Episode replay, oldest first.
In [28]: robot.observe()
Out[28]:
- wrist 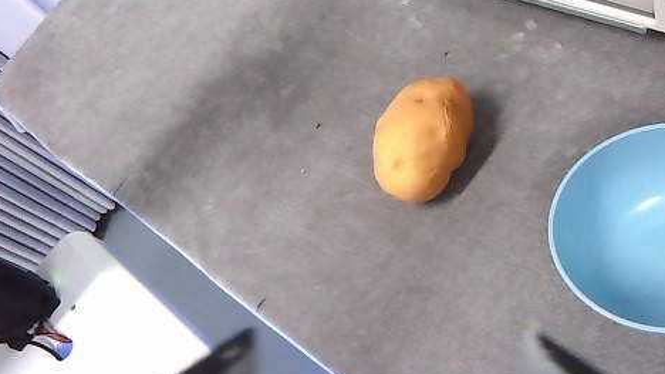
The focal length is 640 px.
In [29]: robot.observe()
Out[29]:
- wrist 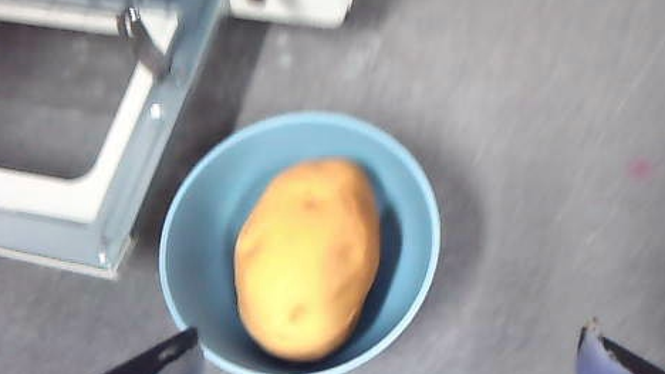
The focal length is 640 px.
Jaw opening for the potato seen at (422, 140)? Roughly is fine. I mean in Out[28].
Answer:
65 mm, roughly.
